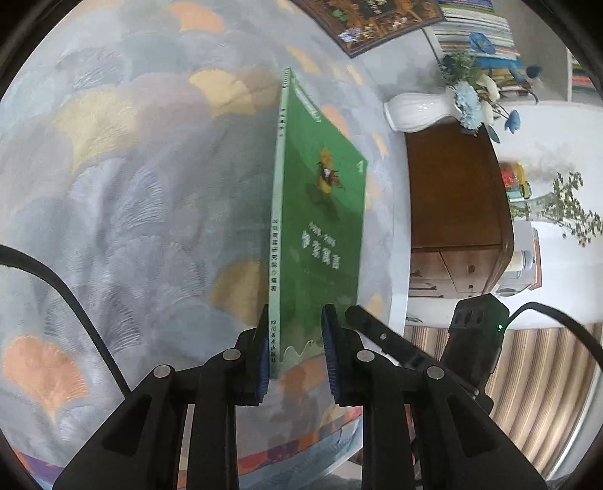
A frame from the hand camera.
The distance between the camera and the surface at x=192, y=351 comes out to 109 mm.
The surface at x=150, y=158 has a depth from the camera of 96 mm.
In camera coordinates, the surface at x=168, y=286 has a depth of 103 mm.
